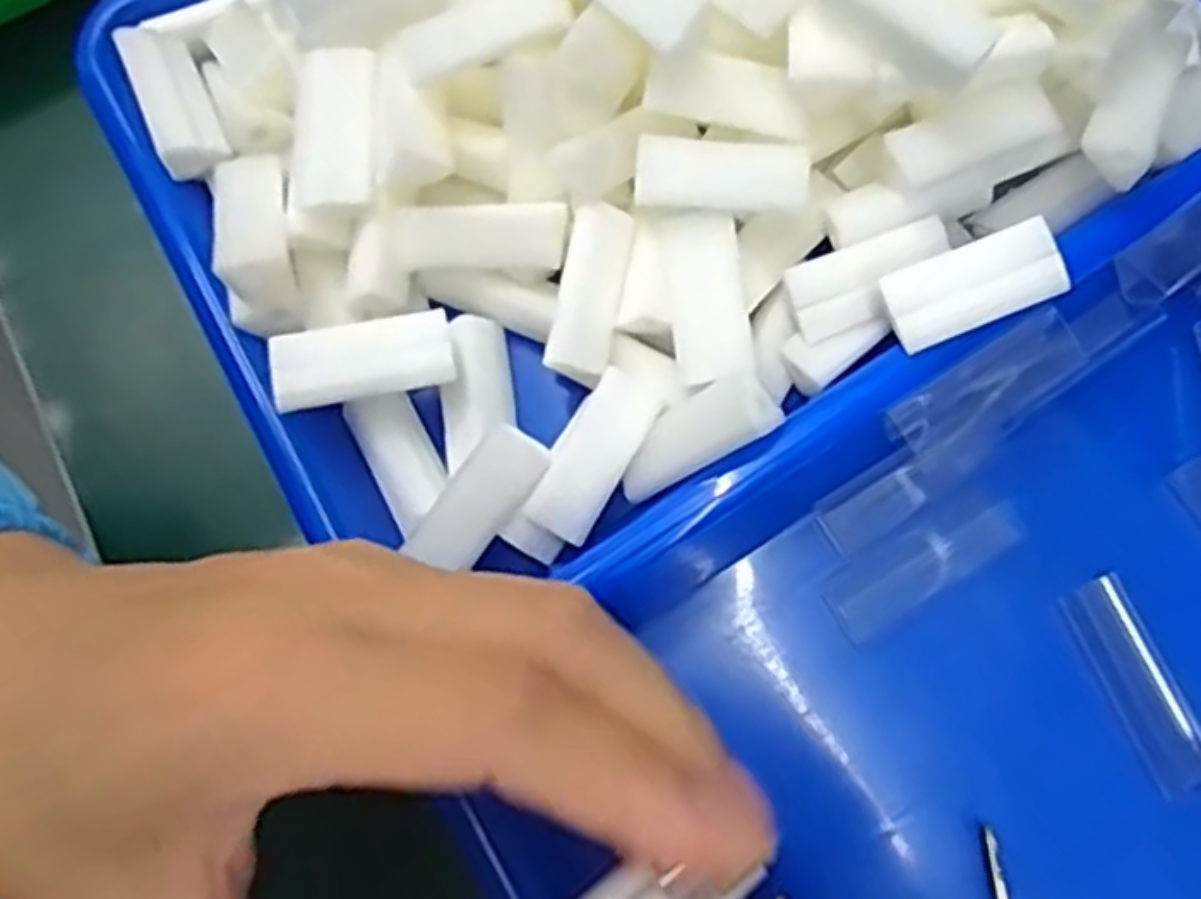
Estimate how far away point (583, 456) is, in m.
0.266
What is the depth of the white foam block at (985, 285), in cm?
26.5
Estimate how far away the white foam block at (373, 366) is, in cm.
26.9
